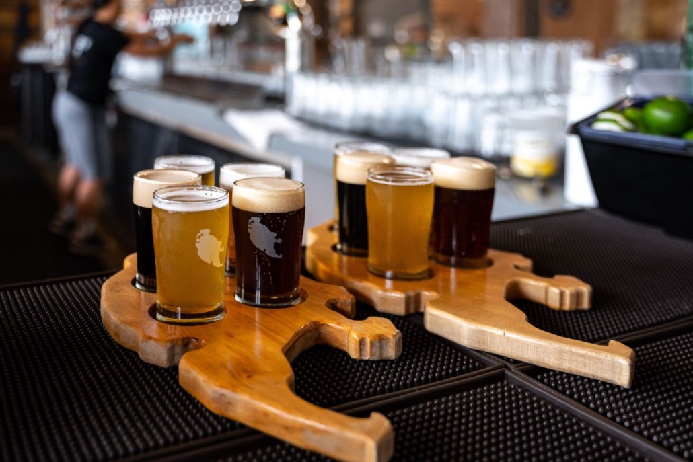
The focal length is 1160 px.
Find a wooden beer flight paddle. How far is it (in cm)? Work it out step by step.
Pixel: (480, 307)
Edge pixels: (305, 252), (632, 354)
Span in pixels = sqrt((632 - 305)**2 + (354 - 252)**2) = 343 px
True span ~ 30.1 cm
Depth = focal length * true span / span in pixels = 1160 * 30.1 / 343 = 101.8 cm
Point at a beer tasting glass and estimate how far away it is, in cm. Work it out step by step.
Pixel: (190, 252)
Edge pixels: (189, 323), (190, 187)
Span in pixels = sqrt((190 - 189)**2 + (323 - 187)**2) = 136 px
True span ~ 11.2 cm
Depth = focal length * true span / span in pixels = 1160 * 11.2 / 136 = 95.5 cm
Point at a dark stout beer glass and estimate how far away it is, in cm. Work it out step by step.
Pixel: (268, 240)
Edge pixels: (268, 178), (268, 305)
Span in pixels = 305 - 178 = 127 px
True span ~ 10.8 cm
Depth = focal length * true span / span in pixels = 1160 * 10.8 / 127 = 98.6 cm
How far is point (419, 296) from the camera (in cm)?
102.0
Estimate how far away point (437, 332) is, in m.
0.99
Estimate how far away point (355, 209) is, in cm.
108.5
